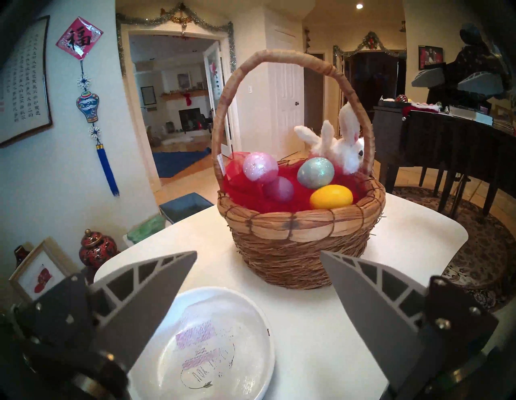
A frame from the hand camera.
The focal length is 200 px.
the purple egg_width (cm): 3.5
depth to the purple egg (cm): 25.9
